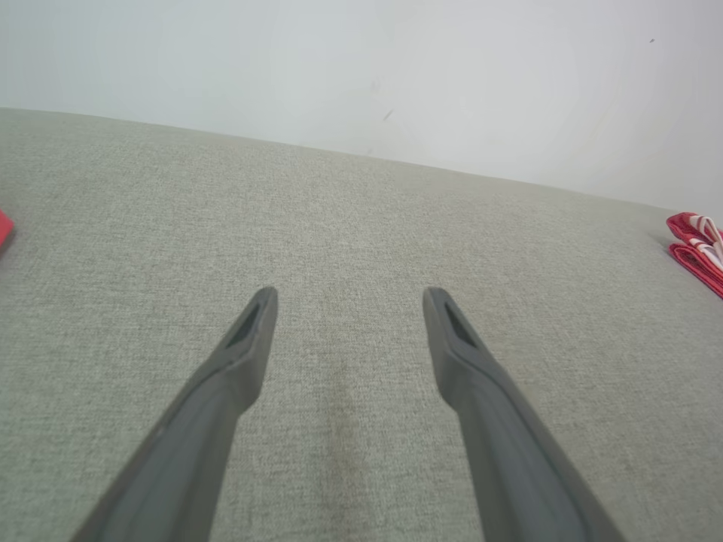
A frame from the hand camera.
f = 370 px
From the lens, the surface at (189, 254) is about 7.5 inches away.
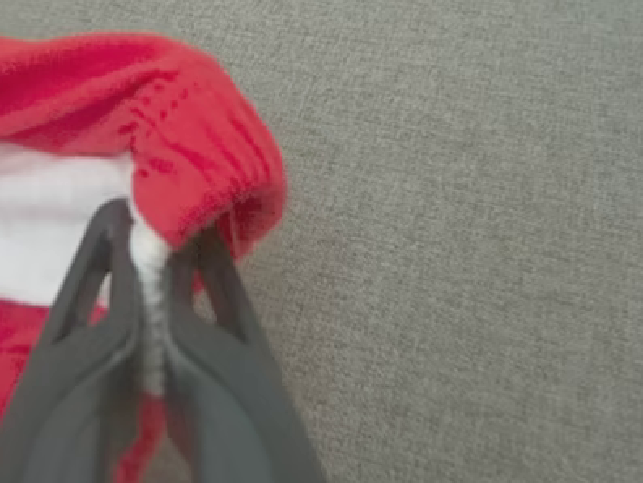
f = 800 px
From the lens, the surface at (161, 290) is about 3.4 inches away.
